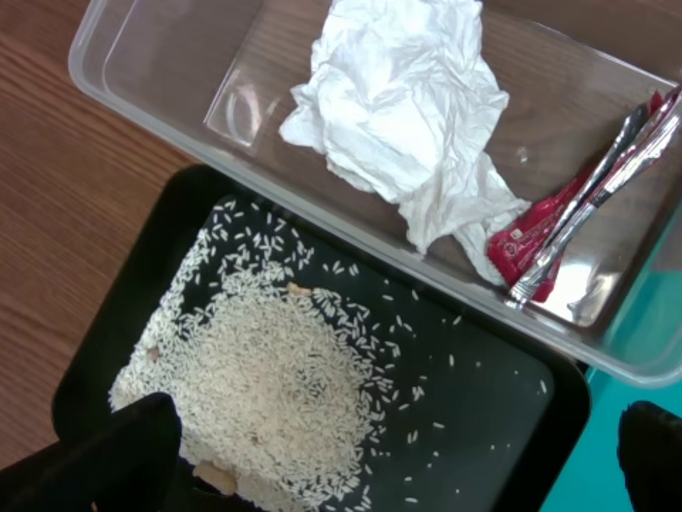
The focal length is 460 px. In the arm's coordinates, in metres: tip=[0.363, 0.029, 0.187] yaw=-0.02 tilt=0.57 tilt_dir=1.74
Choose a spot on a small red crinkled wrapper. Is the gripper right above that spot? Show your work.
Small red crinkled wrapper: at (519, 243)
Going straight down, the gripper lands at: (436, 343)
Offset right in the image ≈ 0.047 m
Offset up in the image ≈ 0.059 m
Image right, in the arm's axes = (cos(yaw), sin(yaw)) = (cos(-0.02), sin(-0.02)) = (1.000, -0.020)
Image up, in the arm's axes = (-sin(yaw), cos(yaw)) = (0.020, 1.000)
Move = offset right × image right + offset up × image up = 0.047 × (1.000, -0.020) + 0.059 × (0.020, 1.000) = (0.048, 0.058) m
Goal = tip + move = (0.363, 0.029) + (0.048, 0.058) = (0.411, 0.087) m
Length of the move = √(0.048² + 0.058²) = 0.075 m
Lined up (within 0.02 m)? 0.075 ≥ 0.02, so no
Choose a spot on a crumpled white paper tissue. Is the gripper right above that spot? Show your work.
Crumpled white paper tissue: at (394, 105)
Going straight down, the gripper lands at: (436, 343)
Offset right in the image ≈ -0.024 m
Offset up in the image ≈ 0.139 m
Image right, in the arm's axes = (cos(yaw), sin(yaw)) = (cos(-0.02), sin(-0.02)) = (1.000, -0.020)
Image up, in the arm's axes = (-sin(yaw), cos(yaw)) = (0.020, 1.000)
Move = offset right × image right + offset up × image up = -0.024 × (1.000, -0.020) + 0.139 × (0.020, 1.000) = (-0.021, 0.139) m
Goal = tip + move = (0.363, 0.029) + (-0.021, 0.139) = (0.342, 0.168) m
Length of the move = √((-0.021)² + 0.139²) = 0.141 m
Lined up (within 0.02 m)? 0.141 ≥ 0.02, so no
